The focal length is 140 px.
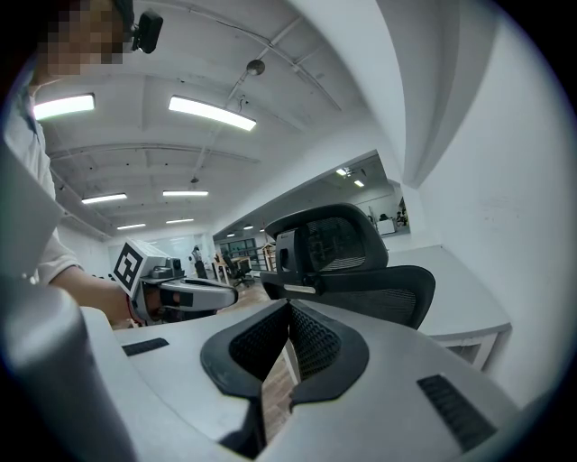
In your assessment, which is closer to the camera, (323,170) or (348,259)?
(348,259)

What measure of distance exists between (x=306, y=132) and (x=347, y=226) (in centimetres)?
312.1

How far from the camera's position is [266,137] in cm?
281.8

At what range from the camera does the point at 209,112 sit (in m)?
1.342

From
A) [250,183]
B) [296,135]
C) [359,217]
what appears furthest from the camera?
[250,183]

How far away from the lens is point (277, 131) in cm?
268.2

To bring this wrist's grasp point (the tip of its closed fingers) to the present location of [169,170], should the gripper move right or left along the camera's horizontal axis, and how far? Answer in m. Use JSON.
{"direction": "left", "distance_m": 3.336}

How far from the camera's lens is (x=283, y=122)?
2.419 metres

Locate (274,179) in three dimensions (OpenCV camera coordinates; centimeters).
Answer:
(-38.0, -128.3, 331.9)

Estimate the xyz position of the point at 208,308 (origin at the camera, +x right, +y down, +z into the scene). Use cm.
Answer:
(-10.8, 10.5, 15.1)

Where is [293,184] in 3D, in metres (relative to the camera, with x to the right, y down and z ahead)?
(0.087, -1.006, 2.943)

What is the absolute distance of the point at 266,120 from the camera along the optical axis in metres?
2.302

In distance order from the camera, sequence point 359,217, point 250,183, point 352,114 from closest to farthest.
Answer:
point 359,217 → point 352,114 → point 250,183

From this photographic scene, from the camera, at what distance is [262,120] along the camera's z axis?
89.80 inches

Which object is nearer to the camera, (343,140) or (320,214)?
(320,214)

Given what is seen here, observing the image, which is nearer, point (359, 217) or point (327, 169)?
point (359, 217)

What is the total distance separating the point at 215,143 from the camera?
8.521 ft

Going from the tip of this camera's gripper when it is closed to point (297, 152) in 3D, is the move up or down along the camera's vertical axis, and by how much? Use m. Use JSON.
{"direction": "up", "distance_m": 1.749}

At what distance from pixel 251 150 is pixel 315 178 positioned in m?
1.891

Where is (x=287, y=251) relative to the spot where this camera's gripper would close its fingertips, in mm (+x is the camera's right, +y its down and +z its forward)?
(2, -6, 185)

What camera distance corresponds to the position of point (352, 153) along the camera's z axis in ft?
6.644

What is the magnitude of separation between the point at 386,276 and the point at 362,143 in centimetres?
248.0

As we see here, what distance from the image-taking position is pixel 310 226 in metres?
0.305

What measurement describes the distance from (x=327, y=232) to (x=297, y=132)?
10.857 ft

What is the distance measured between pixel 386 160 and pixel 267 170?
2.797 meters

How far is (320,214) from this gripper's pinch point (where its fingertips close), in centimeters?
20.7

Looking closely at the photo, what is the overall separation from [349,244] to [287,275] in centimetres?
15.2
